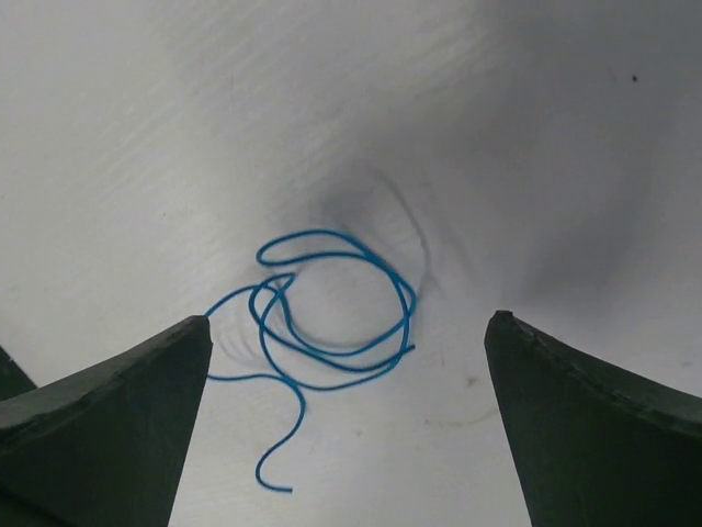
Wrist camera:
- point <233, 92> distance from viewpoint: 16.3 cm
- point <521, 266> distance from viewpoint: 16.1 cm
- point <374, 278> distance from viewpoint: 17.9 cm
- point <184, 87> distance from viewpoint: 16.7 cm
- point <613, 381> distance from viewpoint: 8.9 cm
